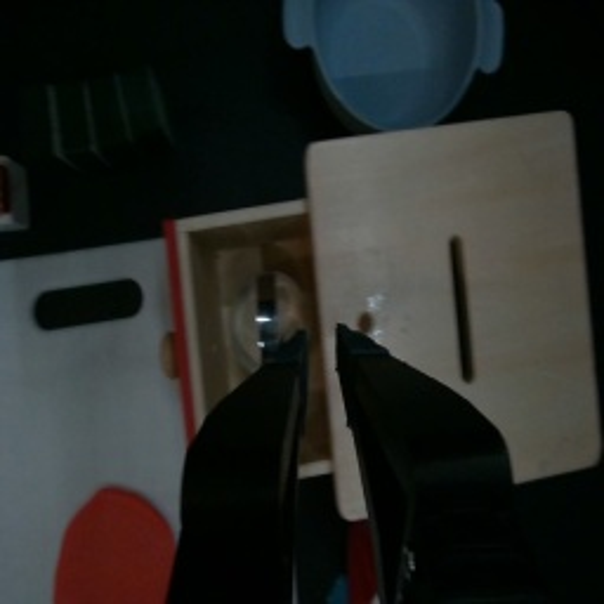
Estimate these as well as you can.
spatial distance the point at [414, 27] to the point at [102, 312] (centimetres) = 31
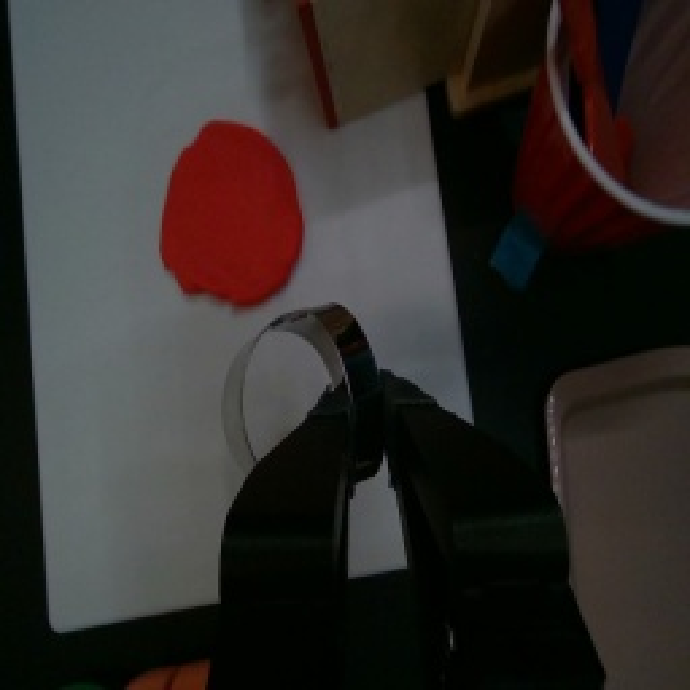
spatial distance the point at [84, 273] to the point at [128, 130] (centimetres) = 8
